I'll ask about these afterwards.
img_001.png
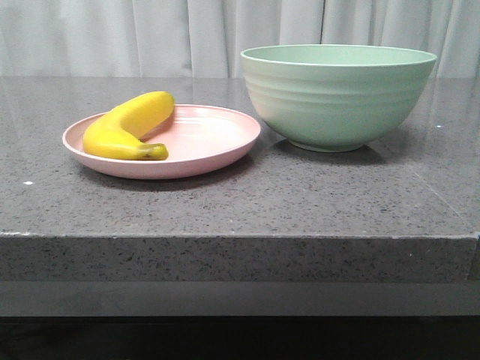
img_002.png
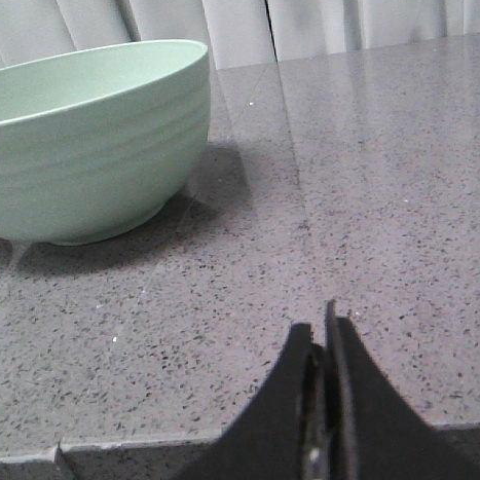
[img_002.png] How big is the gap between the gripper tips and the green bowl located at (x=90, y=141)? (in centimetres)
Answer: 19.5
